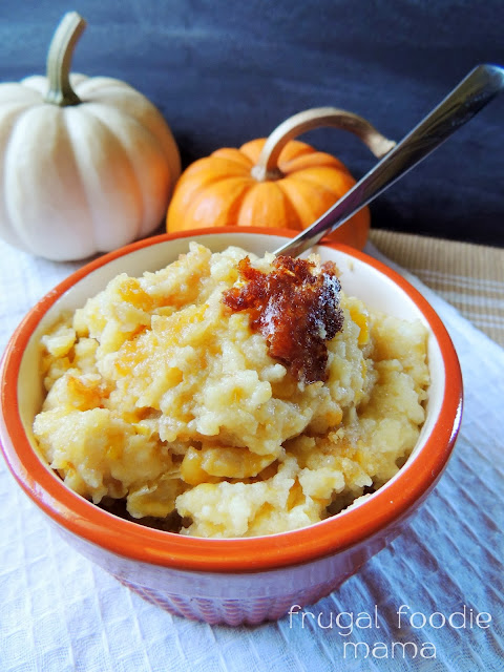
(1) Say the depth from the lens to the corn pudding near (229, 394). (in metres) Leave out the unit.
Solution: 0.205
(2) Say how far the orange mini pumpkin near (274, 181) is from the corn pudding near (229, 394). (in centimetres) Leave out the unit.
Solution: 14.9
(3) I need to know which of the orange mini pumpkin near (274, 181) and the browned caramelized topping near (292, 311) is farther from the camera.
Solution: orange mini pumpkin
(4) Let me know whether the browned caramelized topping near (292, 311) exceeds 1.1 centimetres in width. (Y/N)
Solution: Y
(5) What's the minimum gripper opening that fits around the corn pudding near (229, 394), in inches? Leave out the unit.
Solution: 3.6
